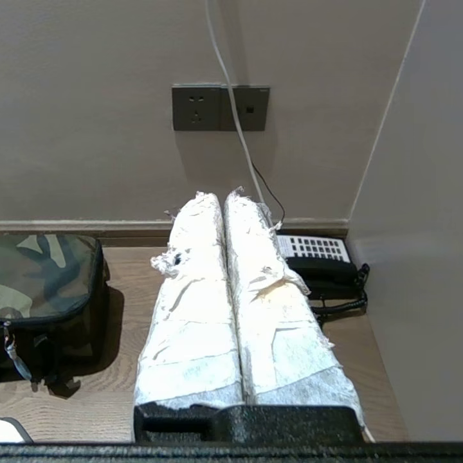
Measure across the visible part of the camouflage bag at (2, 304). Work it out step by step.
Actual span ≈ 26.3 cm
Edge pixels: (1, 374), (5, 233)
Span in pixels = √((5 − 1)² + (374 − 233)²) = 141 px
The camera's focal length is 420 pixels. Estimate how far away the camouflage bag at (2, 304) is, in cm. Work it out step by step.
Distance from the camera = focal length × actual span / span in pixels = 420 × 26.3 / 141 = 78.3 cm
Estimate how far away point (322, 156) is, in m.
0.847
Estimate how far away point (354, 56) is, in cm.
70.3
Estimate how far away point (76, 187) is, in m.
0.906
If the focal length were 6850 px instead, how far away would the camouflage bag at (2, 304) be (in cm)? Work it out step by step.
Distance from the camera = focal length × actual span / span in pixels = 6850 × 26.3 / 141 = 1277.7 cm
